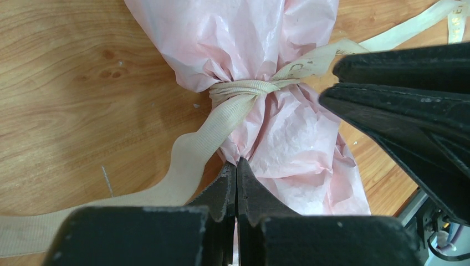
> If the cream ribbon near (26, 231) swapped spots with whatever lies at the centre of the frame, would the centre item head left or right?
left
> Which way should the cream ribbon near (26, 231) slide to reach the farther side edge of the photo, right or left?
right
